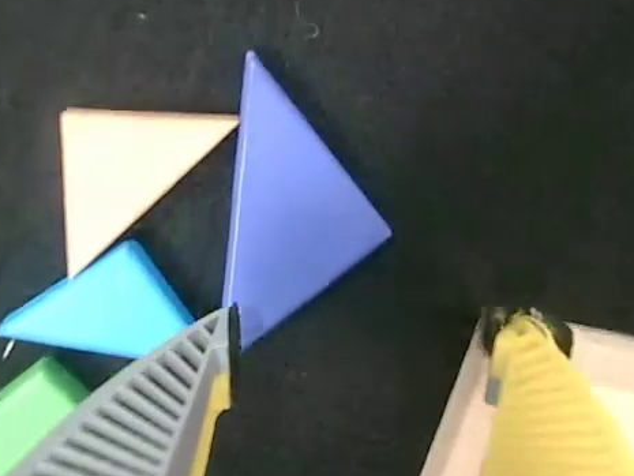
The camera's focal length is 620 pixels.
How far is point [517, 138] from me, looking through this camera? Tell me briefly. Roughly 13.4 centimetres from the viewpoint.
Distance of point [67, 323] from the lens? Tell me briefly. Maybe 13.0 centimetres.
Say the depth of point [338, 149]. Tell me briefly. Close to 13.1 centimetres.
